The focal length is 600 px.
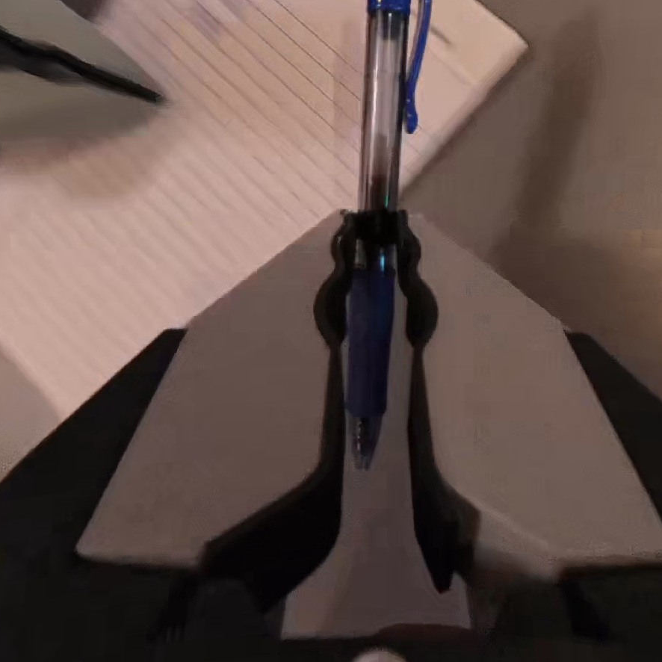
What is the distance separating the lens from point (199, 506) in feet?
0.24

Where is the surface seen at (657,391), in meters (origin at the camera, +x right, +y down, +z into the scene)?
(0.099, 0.017, 0.176)

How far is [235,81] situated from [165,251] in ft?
0.22

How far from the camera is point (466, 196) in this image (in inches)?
7.48

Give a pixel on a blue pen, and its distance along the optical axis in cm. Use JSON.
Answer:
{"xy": [385, 54], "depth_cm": 13.3}

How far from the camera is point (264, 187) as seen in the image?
20.9cm

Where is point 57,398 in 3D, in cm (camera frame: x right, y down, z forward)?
(-10.0, 2.3, 23.6)

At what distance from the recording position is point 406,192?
195mm

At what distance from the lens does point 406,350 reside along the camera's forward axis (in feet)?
0.65

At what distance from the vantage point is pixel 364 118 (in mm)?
139

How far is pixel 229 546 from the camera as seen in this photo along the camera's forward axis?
0.224 feet

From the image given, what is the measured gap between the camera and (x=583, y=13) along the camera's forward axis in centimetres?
17.6

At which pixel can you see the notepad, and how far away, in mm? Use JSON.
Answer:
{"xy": [203, 178], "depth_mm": 215}
